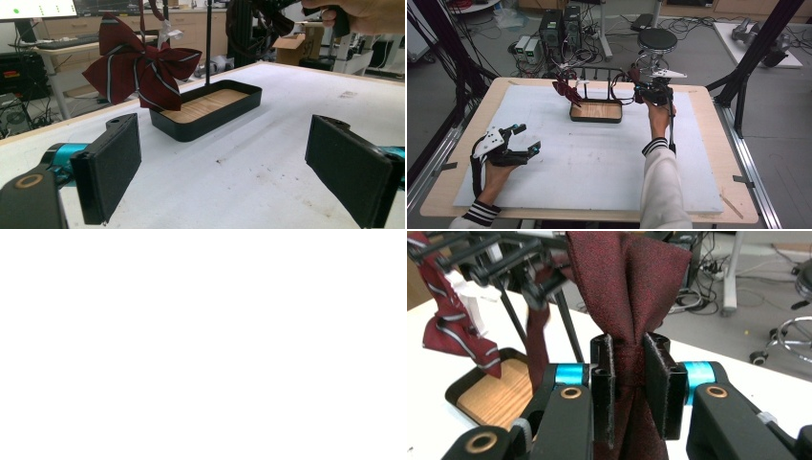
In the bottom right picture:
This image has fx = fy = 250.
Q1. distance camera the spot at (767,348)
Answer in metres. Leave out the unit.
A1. 1.134

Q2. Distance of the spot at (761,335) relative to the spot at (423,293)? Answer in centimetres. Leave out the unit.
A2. 209.4

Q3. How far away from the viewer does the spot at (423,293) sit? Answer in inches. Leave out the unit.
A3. 63.4

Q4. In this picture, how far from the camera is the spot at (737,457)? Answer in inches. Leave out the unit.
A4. 1.9

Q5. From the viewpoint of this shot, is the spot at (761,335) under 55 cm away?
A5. No.

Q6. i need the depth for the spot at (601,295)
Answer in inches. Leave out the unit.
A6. 3.8

